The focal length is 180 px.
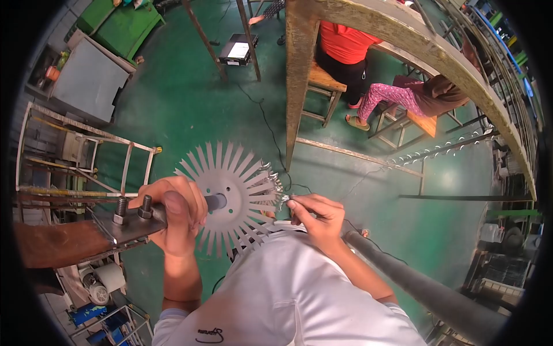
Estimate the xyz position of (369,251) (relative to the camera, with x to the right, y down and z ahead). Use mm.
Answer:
(570, 509, 931)

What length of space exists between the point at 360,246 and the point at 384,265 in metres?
0.342

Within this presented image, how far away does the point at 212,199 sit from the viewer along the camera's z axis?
302 mm

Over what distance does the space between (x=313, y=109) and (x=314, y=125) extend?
156 millimetres

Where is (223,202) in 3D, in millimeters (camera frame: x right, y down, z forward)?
(-98, 55, 301)

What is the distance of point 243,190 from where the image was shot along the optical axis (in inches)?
11.85

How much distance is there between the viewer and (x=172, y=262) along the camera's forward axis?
7.54 inches

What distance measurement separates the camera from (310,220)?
0.302 metres

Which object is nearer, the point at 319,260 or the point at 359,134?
the point at 319,260

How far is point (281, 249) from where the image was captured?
1.093ft

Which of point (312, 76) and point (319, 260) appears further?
point (312, 76)

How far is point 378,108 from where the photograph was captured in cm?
159.7

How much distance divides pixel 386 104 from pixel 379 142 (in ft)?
1.516

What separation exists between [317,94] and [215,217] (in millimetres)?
1567

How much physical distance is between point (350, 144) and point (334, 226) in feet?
4.930

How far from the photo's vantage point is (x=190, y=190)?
0.538 ft

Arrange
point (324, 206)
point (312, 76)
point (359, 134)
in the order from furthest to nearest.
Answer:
1. point (359, 134)
2. point (312, 76)
3. point (324, 206)

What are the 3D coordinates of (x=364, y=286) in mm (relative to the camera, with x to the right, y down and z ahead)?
(194, 261, 306)

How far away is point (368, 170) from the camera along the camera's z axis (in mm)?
1566

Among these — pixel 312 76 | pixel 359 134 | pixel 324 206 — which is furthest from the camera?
pixel 359 134

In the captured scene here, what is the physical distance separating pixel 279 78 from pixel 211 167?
1.470 meters

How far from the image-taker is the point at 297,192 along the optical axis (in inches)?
58.03
